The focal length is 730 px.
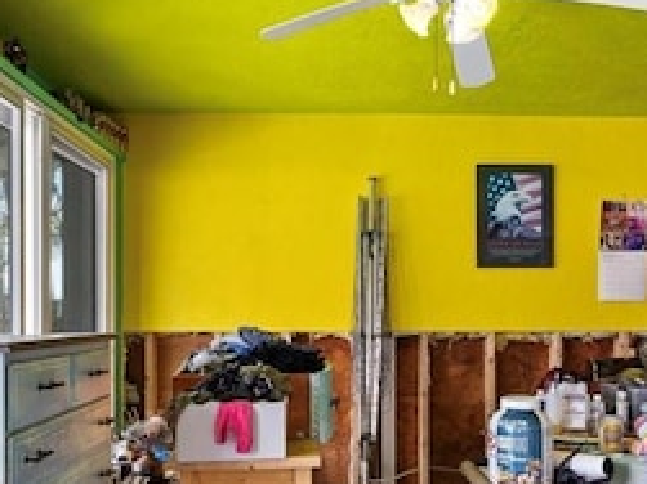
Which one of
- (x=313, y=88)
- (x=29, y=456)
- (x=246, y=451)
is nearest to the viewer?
(x=29, y=456)

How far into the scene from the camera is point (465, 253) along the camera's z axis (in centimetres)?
483

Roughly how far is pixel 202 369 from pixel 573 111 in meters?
3.40

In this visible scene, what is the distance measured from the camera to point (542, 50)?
3671mm

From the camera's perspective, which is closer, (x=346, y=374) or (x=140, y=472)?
(x=140, y=472)

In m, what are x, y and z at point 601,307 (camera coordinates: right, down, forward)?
(1.90, 0.46, 4.83)

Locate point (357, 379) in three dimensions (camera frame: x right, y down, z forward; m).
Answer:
(0.23, 0.92, 4.68)

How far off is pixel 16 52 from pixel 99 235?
151cm

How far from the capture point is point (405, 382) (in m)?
4.77

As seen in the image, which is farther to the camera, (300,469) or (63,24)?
(63,24)

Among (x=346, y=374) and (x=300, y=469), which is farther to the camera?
(x=346, y=374)

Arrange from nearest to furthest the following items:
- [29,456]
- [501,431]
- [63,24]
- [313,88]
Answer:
1. [29,456]
2. [501,431]
3. [63,24]
4. [313,88]

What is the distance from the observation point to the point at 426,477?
183 inches

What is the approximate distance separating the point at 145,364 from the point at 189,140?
149 cm

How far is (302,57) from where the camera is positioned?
3810mm

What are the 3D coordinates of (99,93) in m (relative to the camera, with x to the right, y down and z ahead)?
(-1.31, -0.84, 4.48)

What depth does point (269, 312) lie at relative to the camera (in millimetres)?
4794

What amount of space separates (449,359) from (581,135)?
1.74 m

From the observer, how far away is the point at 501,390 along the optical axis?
15.6ft

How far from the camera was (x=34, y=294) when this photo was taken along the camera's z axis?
3.49 meters

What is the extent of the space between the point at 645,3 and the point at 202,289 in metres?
3.32

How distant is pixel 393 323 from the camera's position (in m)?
4.78

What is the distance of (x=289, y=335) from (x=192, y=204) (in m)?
1.07
